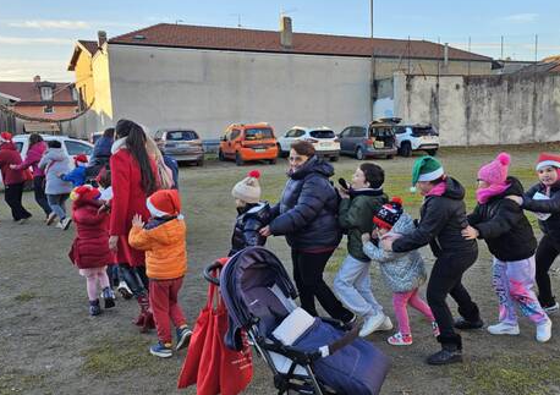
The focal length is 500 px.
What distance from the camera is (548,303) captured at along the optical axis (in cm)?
439

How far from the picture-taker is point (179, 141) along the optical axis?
65.4ft

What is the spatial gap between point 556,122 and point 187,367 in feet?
88.3

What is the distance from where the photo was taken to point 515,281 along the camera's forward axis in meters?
3.84

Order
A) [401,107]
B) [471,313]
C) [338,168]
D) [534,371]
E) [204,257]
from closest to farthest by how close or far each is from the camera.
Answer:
[534,371] < [471,313] < [204,257] < [338,168] < [401,107]

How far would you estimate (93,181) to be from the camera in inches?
258

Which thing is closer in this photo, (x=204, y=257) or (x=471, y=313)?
(x=471, y=313)

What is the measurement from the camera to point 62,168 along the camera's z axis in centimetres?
858

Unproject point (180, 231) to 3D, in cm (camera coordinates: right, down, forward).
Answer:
(-76, 26, 388)

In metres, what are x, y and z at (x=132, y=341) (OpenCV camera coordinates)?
(-1.22, 1.20, 4.28)

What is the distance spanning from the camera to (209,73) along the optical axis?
90.8ft

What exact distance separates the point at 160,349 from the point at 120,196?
125 cm

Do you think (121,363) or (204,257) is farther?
(204,257)

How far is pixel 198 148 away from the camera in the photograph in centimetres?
2016

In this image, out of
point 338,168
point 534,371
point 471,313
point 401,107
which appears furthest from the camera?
point 401,107

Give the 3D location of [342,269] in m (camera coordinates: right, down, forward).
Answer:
(0.52, 0.59, 4.06)

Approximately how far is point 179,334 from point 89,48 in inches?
1289

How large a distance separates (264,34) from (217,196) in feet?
75.0

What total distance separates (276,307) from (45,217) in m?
8.76

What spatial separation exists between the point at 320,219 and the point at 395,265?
68 cm

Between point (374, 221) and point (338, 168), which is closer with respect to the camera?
point (374, 221)

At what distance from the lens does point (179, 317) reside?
411cm

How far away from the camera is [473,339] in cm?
398
